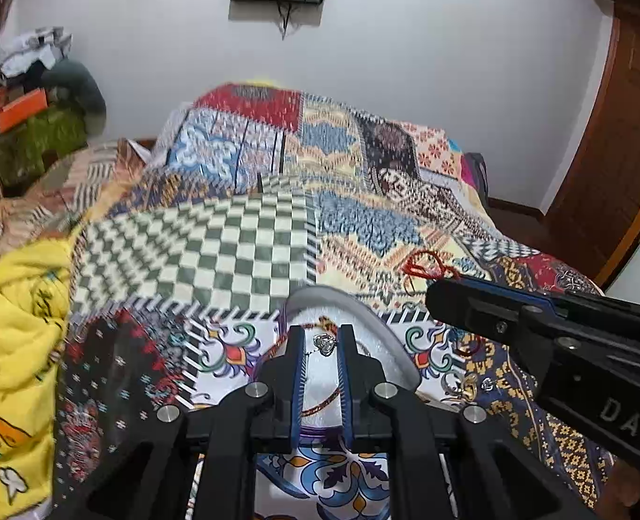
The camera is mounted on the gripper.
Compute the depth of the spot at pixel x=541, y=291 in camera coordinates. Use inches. 10.5 in
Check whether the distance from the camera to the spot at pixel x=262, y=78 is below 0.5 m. no
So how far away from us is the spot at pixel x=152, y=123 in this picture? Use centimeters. 121.5 cm
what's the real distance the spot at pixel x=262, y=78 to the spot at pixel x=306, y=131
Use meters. 0.839 m
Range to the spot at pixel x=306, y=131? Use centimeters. 60.1 cm
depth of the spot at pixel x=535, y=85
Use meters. 1.134 m
